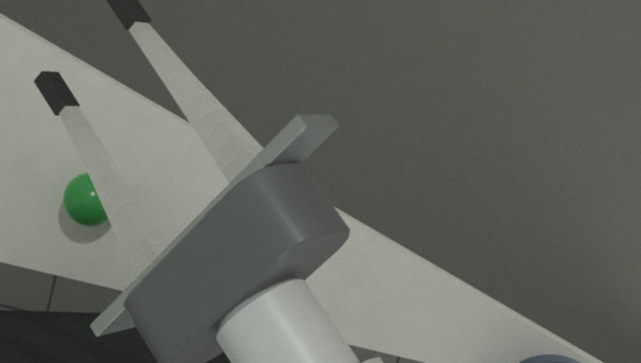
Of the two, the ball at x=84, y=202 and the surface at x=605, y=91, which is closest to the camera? The ball at x=84, y=202.
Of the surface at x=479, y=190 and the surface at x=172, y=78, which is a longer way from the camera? The surface at x=479, y=190.
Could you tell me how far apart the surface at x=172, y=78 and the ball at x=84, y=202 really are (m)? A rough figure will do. 0.3 metres.
